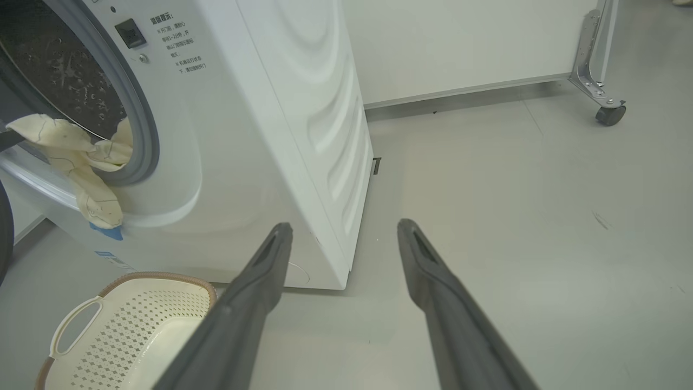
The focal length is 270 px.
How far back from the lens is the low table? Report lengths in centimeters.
I can't find the low table in this picture.
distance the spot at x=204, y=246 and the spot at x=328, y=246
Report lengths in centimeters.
22.5 centimetres
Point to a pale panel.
x=460, y=43
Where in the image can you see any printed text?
x=184, y=45
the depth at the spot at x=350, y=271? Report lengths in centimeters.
50.9 centimetres
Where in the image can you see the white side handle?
x=76, y=325
